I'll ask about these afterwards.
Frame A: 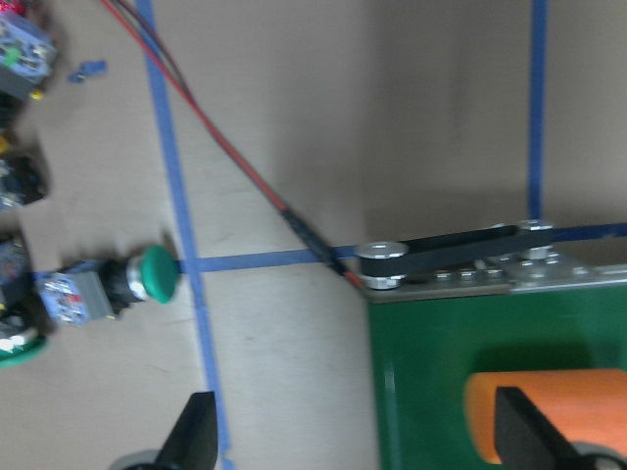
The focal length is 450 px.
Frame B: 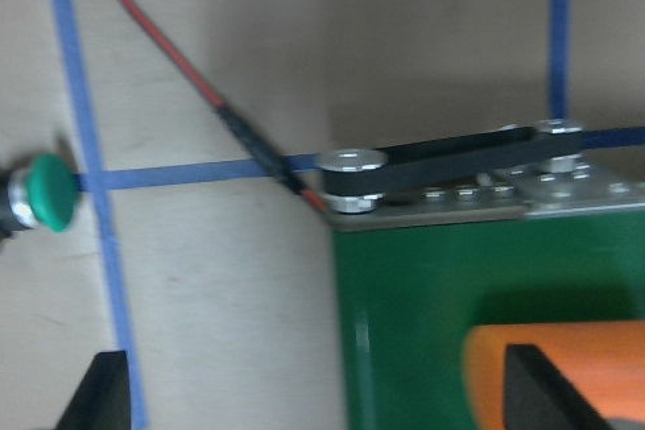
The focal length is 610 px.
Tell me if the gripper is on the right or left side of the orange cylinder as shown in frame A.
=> left
